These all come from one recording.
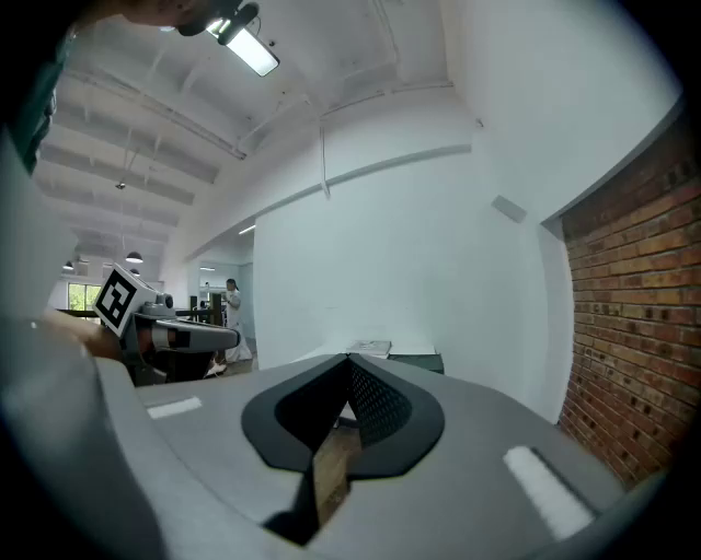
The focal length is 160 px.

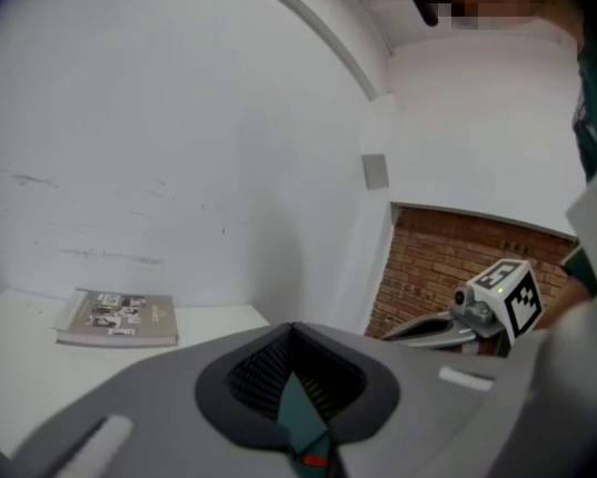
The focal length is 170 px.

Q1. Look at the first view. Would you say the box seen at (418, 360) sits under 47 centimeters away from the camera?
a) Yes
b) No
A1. b)

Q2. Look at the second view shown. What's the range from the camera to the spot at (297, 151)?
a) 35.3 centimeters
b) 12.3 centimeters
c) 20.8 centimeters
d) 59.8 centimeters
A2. d)

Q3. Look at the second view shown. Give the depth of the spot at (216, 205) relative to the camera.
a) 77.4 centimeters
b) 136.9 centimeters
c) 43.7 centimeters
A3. c)

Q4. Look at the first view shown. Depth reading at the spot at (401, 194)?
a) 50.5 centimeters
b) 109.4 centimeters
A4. b)

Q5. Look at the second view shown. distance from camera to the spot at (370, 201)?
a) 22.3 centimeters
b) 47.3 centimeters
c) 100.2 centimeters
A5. c)

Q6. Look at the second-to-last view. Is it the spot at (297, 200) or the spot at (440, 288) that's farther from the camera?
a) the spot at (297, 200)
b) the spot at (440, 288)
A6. a)

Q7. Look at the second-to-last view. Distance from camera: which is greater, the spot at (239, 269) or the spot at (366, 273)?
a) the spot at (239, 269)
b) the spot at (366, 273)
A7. a)

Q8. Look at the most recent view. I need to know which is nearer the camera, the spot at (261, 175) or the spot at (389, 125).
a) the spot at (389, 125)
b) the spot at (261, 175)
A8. b)

